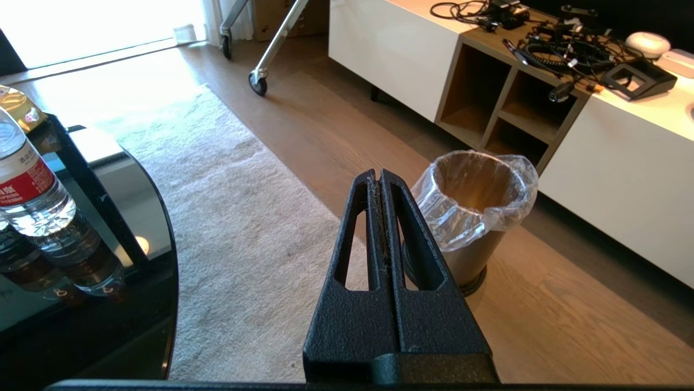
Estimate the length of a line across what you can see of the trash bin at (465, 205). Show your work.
True size ~ 20.0 cm
Edges: (421, 176), (504, 232)
Size in pixels = sqrt((504 - 421)**2 + (232 - 176)**2) = 100 px
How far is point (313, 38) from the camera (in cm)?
191.2
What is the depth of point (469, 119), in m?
1.198
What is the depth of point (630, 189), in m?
0.825
